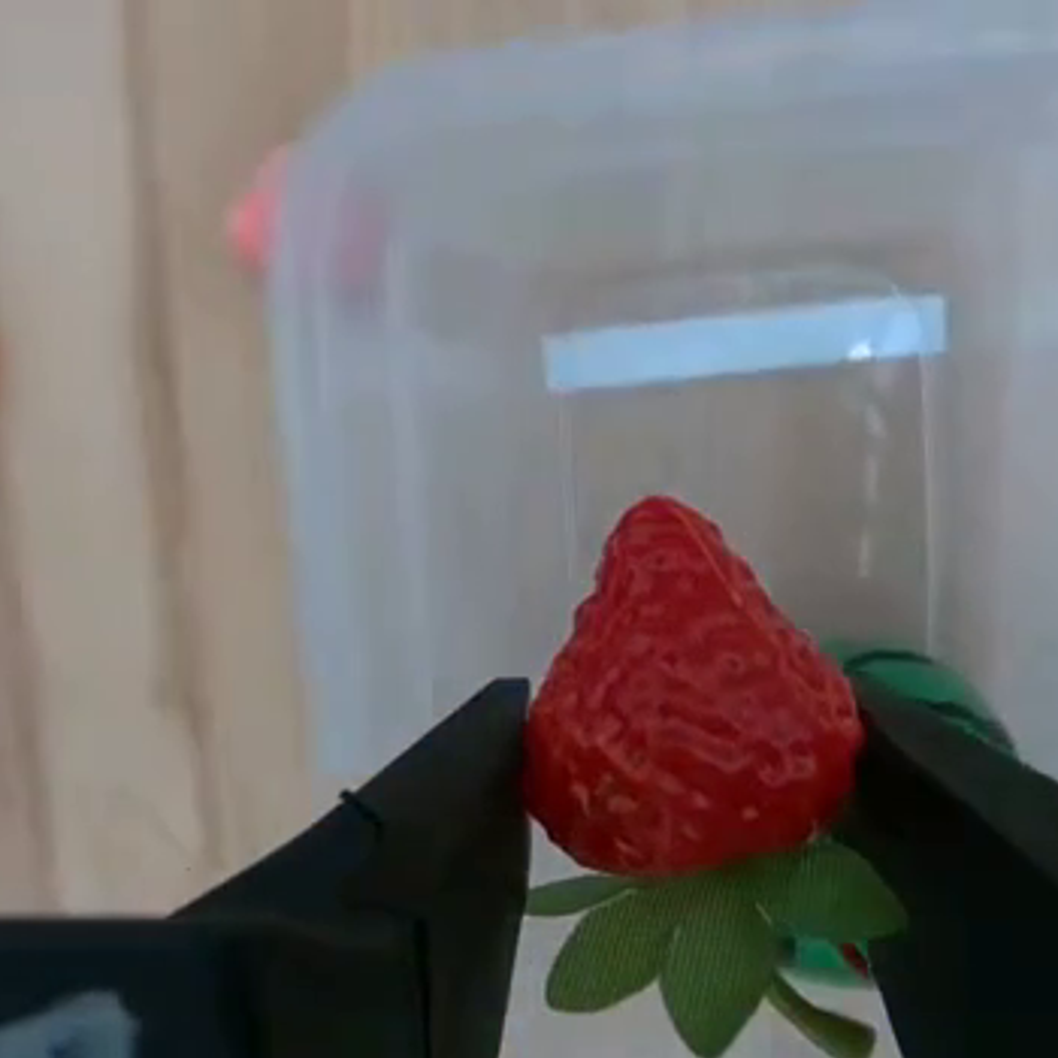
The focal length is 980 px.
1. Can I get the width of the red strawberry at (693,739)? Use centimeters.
3 centimeters
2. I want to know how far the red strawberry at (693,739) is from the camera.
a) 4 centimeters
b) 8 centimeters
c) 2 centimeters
b)
